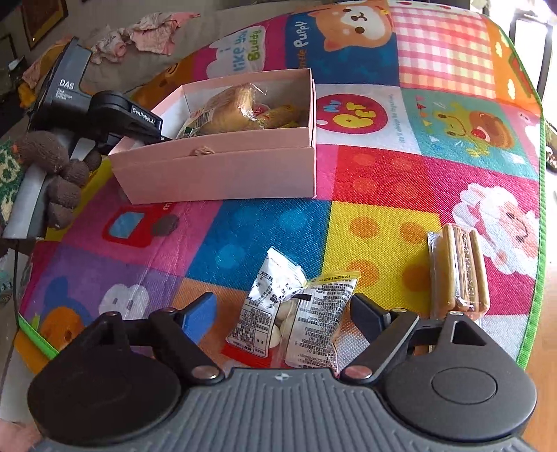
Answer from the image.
<question>Is the separation between pixel (x=350, y=353) and the camera under 20 cm? Reply YES or NO.</question>
<answer>YES</answer>
<question>Is the separation between pixel (x=236, y=107) and the camera under 10 cm? Reply YES or NO.</question>
<answer>NO</answer>
<question>Is the separation between pixel (x=254, y=184) and the camera under 40 cm? Reply YES or NO.</question>
<answer>YES</answer>
<question>Is the separation between pixel (x=416, y=167) and the camera under 60 cm? Reply YES or NO.</question>
<answer>YES</answer>
<question>Is the separation between pixel (x=442, y=304) and the camera under 20 cm? Reply YES or NO.</question>
<answer>YES</answer>
<question>Is the separation between pixel (x=284, y=116) and the camera under 40 cm? Reply YES or NO.</question>
<answer>YES</answer>
<question>what depth is pixel (x=97, y=146) at
A rough figure will do.</question>
<answer>From the lens, pixel (x=97, y=146) is about 21 cm away.</answer>
<question>Estimate the distance that separates pixel (x=236, y=107) and pixel (x=442, y=304). A rough figure will do.</question>
<answer>The real-world distance between pixel (x=236, y=107) and pixel (x=442, y=304) is approximately 25 cm.</answer>
